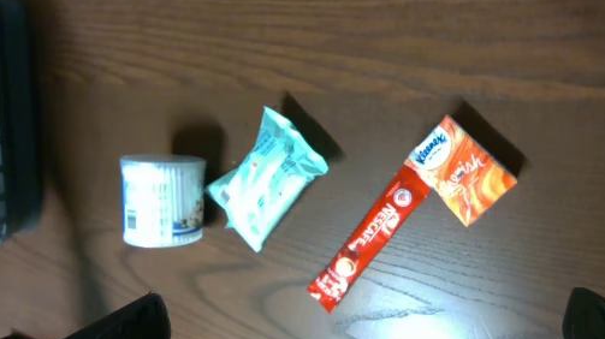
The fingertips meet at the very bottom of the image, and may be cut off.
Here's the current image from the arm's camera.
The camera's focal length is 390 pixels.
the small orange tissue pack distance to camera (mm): 294
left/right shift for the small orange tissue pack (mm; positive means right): 71
